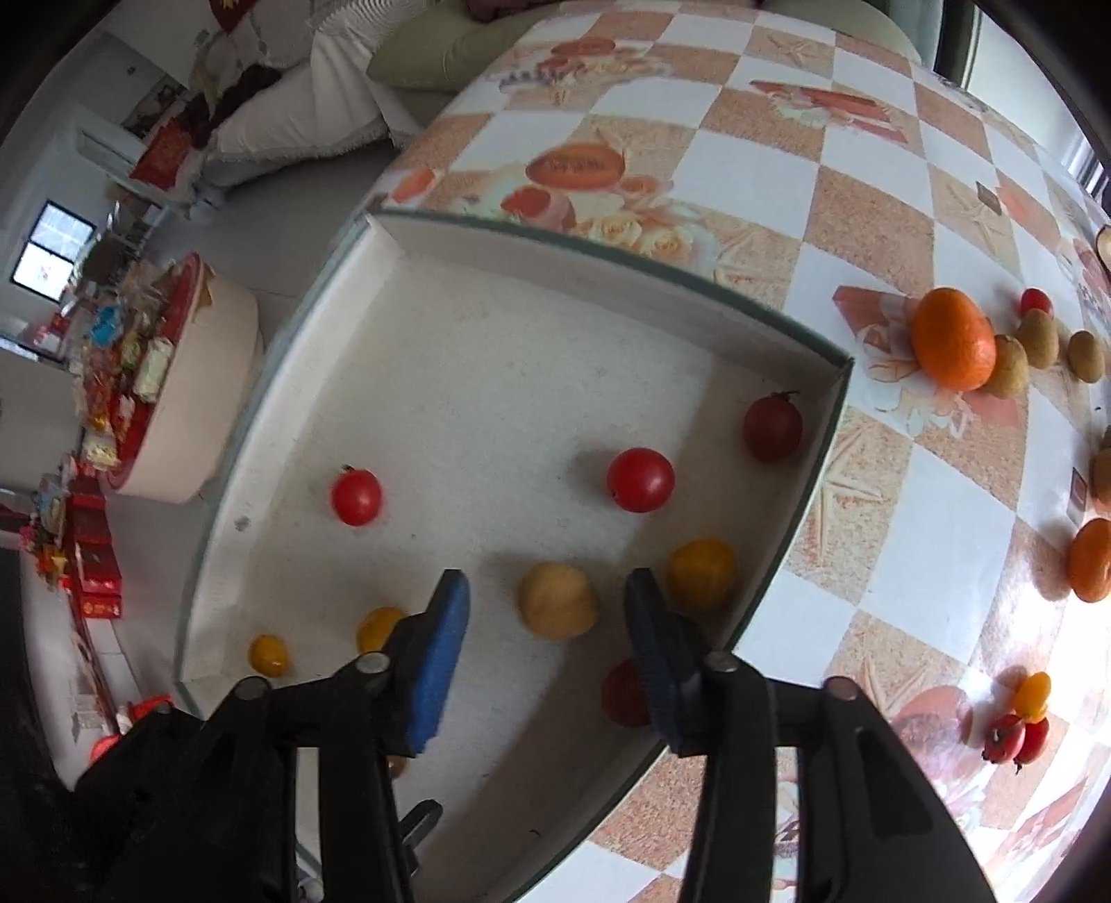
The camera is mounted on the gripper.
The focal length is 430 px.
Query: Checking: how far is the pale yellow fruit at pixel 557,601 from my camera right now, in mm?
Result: About 117 millimetres
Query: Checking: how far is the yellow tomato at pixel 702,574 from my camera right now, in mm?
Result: About 111 millimetres
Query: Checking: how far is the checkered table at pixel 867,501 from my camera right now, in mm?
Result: About 115 millimetres
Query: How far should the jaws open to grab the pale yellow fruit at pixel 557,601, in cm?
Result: About 2.4 centimetres
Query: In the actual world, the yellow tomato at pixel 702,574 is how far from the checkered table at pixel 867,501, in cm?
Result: About 6.8 centimetres
